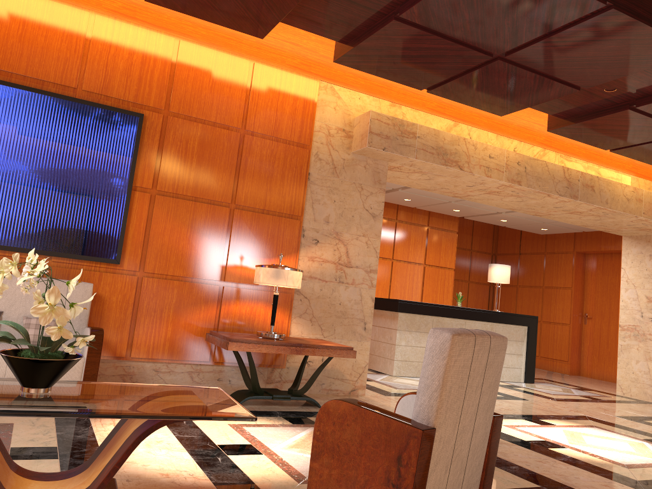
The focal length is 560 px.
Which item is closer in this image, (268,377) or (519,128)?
(268,377)

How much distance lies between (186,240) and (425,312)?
14.6 feet

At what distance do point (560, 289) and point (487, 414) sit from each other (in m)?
11.1

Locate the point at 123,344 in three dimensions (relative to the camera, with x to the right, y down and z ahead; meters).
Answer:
(-1.88, 1.14, 5.24)

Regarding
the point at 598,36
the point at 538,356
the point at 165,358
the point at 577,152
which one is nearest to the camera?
the point at 598,36

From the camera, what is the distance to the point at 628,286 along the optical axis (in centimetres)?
983

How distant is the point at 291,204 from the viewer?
241 inches

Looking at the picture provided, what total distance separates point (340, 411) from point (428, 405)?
0.40m

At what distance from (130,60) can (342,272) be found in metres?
3.13

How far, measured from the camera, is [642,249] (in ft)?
31.9

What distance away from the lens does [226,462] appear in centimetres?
337

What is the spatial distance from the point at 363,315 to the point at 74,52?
4.02 metres

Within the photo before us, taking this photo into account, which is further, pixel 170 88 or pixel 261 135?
pixel 261 135

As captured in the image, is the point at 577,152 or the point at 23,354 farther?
the point at 577,152

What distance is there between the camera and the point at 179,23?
573 centimetres

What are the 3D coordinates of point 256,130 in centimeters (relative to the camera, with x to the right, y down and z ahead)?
(-74, -97, 599)

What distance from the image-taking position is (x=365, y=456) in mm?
2343

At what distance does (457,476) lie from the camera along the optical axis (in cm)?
245

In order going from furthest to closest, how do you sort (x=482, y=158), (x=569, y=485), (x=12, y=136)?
(x=482, y=158), (x=12, y=136), (x=569, y=485)

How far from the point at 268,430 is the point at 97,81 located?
11.6ft

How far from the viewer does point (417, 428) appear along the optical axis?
2.21m

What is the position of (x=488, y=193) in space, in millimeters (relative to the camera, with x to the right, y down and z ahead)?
(2258, -400, 7860)

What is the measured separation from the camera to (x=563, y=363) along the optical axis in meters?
12.3
